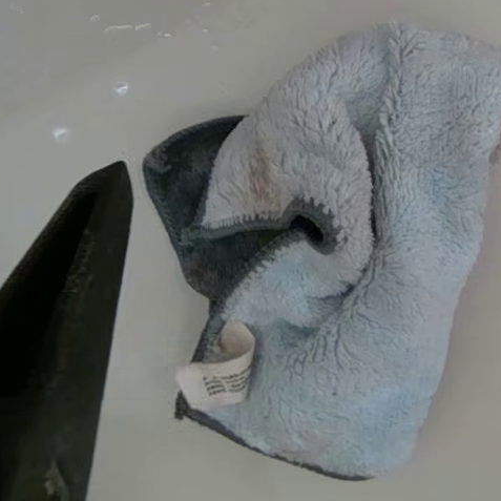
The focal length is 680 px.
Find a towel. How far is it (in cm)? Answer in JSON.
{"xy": [318, 194], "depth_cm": 18.4}
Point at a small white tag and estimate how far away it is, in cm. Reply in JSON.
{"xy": [211, 381], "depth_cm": 23.2}
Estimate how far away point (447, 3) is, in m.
0.274
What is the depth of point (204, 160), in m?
0.260
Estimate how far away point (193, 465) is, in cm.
27.6
